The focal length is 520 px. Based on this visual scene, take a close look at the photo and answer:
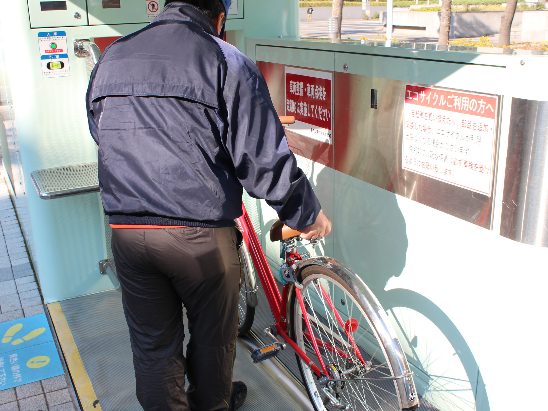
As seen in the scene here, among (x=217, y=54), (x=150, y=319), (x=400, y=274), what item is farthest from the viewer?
(x=400, y=274)

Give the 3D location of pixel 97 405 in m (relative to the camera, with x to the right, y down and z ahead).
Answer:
(-0.89, 1.00, 2.59)

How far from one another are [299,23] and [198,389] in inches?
106

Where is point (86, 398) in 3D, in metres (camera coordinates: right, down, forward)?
(-0.95, 0.99, 2.63)

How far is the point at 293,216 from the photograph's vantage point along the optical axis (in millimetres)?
1915

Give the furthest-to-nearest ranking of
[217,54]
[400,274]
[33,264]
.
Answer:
[33,264], [400,274], [217,54]

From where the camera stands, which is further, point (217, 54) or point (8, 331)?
point (8, 331)

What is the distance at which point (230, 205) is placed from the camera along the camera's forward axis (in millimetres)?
1877

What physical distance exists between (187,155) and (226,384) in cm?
109

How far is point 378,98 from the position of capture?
2.48 meters

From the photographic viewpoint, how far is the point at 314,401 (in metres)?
2.49

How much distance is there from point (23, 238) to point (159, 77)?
3.62 metres

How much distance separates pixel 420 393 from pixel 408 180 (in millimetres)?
1075

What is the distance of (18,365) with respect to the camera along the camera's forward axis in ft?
9.59

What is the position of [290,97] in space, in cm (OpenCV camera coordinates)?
(10, -67, 323)

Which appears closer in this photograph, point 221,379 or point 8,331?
point 221,379

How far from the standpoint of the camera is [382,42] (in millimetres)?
2613

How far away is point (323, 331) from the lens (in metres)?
2.51

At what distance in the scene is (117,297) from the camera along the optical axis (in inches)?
145

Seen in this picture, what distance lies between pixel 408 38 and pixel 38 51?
18.2 meters

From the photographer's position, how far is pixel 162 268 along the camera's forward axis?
6.21ft

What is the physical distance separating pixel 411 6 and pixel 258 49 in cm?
2637

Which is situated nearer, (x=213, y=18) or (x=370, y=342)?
(x=213, y=18)
